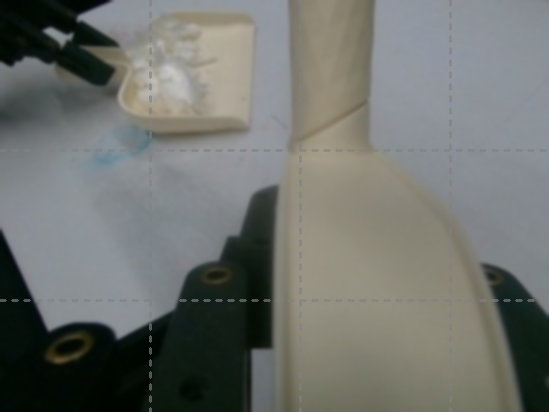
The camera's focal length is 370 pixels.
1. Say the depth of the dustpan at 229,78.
0.351 m.
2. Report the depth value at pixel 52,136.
0.342 m.
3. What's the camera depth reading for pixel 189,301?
0.067 m.
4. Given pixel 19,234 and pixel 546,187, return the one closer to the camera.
Pixel 546,187.
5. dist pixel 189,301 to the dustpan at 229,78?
0.317 m.
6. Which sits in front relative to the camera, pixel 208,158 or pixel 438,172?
Pixel 438,172.
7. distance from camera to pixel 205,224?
0.247 m.
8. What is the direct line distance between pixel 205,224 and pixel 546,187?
0.216 m.
